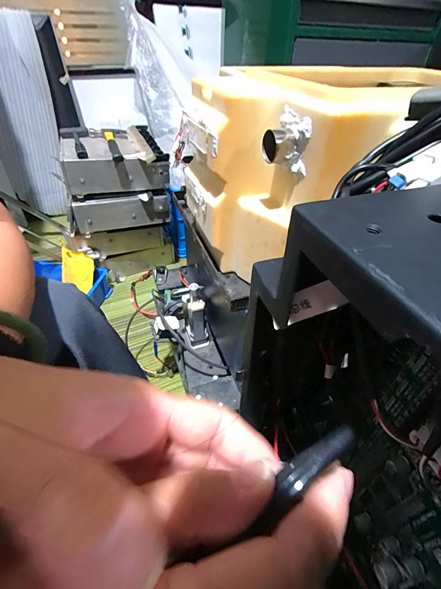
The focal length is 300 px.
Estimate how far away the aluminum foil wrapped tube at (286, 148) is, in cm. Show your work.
Edges: (309, 116), (278, 165)
Actual span: about 5.8 cm
Span in the image = sqrt((309 - 278)^2 + (165 - 116)^2) = 58 px
Depth = focal length * actual span / span in the image = 300 * 5.8 / 58 = 30.0 cm
